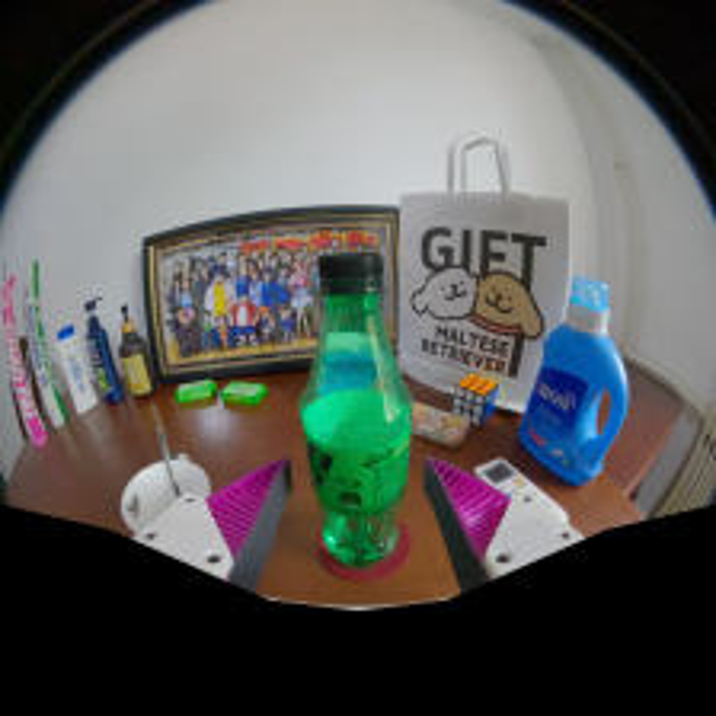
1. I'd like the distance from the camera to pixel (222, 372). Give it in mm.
567 millimetres
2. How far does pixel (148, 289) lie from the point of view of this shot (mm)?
484 millimetres
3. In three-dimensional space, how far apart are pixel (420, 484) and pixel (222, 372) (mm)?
475 millimetres
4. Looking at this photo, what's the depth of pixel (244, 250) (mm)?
540 millimetres
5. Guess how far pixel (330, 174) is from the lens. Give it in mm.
552 millimetres
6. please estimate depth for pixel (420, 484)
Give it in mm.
298 millimetres
